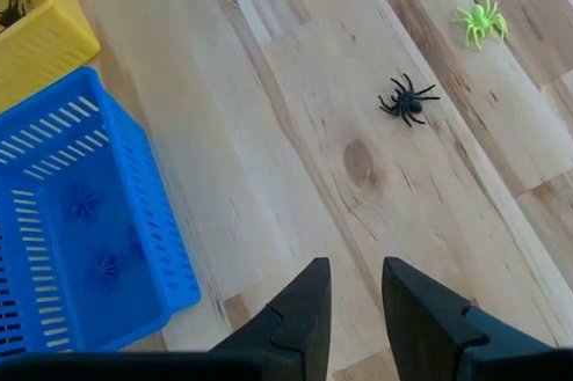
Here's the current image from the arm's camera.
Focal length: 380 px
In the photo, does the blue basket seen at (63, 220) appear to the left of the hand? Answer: yes
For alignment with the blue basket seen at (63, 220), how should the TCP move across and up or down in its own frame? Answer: left: 19.2 centimeters, down: 4.3 centimeters
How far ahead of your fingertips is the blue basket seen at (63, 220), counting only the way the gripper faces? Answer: 14.2 centimeters
